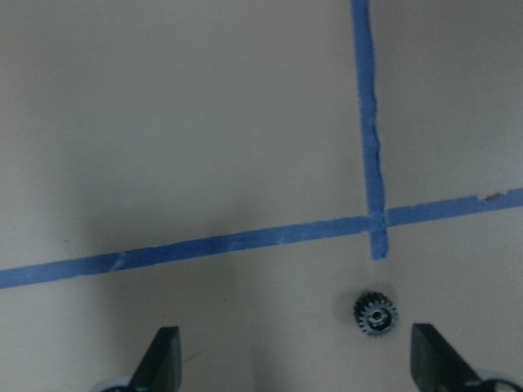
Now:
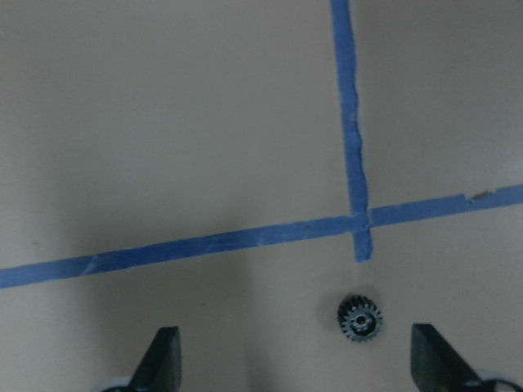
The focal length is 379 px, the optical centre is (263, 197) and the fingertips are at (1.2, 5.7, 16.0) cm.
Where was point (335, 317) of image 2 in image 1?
[352, 312]
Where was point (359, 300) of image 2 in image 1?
[376, 297]
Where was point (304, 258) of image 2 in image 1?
[322, 256]
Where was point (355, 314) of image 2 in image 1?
[372, 309]
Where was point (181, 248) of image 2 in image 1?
[206, 246]
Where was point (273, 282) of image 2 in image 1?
[292, 278]
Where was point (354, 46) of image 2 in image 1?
[373, 54]
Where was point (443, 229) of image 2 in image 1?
[456, 229]
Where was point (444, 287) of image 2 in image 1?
[456, 284]
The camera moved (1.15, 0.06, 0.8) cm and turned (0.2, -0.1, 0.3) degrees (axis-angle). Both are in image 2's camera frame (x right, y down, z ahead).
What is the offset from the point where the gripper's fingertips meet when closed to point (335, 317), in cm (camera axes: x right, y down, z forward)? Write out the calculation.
In image 1: (352, 312)
Lens distortion: small
With the camera's turn undone = (352, 312) rotated by (-0.2, 0.1, -0.3) degrees = (353, 313)
Shift in x = 353 - 335 = 18 px
Pixels from centre = 353 - 263 = 90 px
Depth = (focal length * move right - pixels from centre * move ahead) / shift = (379 * 1.15 - 90 * 0.8) / 18 = (435.85 - 72) / 18 = 363.85 / 18 = 20.2 cm
Right of the camera = (x - centre x) * depth / focal length = (335 - 263) * 20.2 / 379 = 3.8 cm
Down from the camera = (y - centre y) * depth / focal length = (317 - 197) * 20.2 / 379 = 6.4 cm
Offset = (right, down, depth) - fingertips = (3.8, 6.4, 20.2) - (1.2, 5.7, 16.0) = (2.6, 0.7, 4.2) cm
Between the fingers? no
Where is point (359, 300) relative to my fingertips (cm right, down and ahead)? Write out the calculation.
In image 1: (376, 297)
Lens distortion: small
With the camera's turn undone = (376, 297) rotated by (-0.2, 0.1, -0.3) degrees = (377, 298)
Shift in x = 377 - 359 = 18 px
Pixels from centre = 377 - 263 = 114 px
Depth = (focal length * move right - pixels from centre * move ahead) / shift = (379 * 1.15 - 114 * 0.8) / 18 = (435.85 - 91.2) / 18 = 344.65 / 18 = 19.1 cm
Right of the camera = (x - centre x) * depth / focal length = (359 - 263) * 19.1 / 379 = 4.8 cm
Down from the camera = (y - centre y) * depth / focal length = (300 - 197) * 19.1 / 379 = 5.2 cm
Offset = (right, down, depth) - fingertips = (4.8, 5.2, 19.1) - (1.2, 5.7, 16.0) = (3.6, -0.5, 3.1) cm
Between the fingers? no
